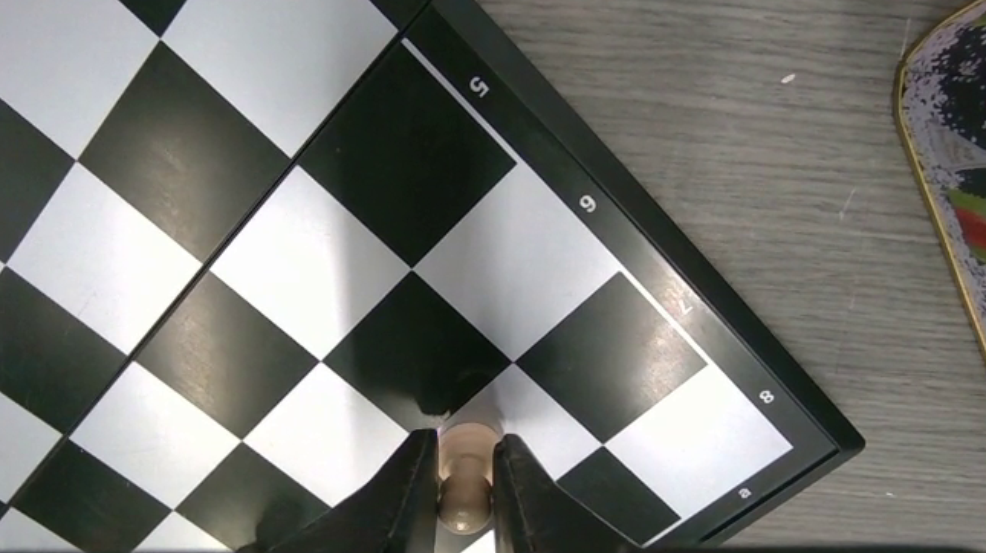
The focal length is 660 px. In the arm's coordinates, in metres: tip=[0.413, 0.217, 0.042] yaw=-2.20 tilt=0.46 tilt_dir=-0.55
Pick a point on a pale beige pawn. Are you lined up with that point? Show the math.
Pale beige pawn: pixel (467, 443)
Going straight down, the gripper lands at: (461, 444)
Error right in the image ≈ 0.002 m
Error up in the image ≈ -0.001 m
Image right, in the arm's axes = (cos(yaw), sin(yaw)) = (cos(-2.20), sin(-2.20)) = (-0.589, -0.808)
Image up, in the arm's axes = (-sin(yaw), cos(yaw)) = (0.808, -0.589)
Move = error right × image right + error up × image up = 0.002 × (-0.589, -0.808) + (-0.001) × (0.808, -0.589) = (-0.002, -0.001) m
Target = tip + move = (0.413, 0.217) + (-0.002, -0.001) = (0.411, 0.216) m
Distance to move = √((-0.002)² + (-0.001)²) = 0.002 m
Lined up (within 0.02 m)? 0.002 < 0.02, so yes
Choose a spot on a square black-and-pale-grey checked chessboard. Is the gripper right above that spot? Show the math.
Square black-and-pale-grey checked chessboard: pixel (246, 234)
Going straight down, the gripper lands at: (461, 444)
Error right in the image ≈ -0.045 m
Error up in the image ≈ 0.045 m
Image right, in the arm's axes = (cos(yaw), sin(yaw)) = (cos(-2.20), sin(-2.20)) = (-0.589, -0.808)
Image up, in the arm's axes = (-sin(yaw), cos(yaw)) = (0.808, -0.589)
Move = error right × image right + error up × image up = -0.045 × (-0.589, -0.808) + 0.045 × (0.808, -0.589) = (0.063, 0.010) m
Target = tip + move = (0.413, 0.217) + (0.063, 0.010) = (0.476, 0.227) m
Distance to move = √(0.063² + 0.010²) = 0.064 m
Lined up (within 0.02 m)? 0.064 ≥ 0.02, so no
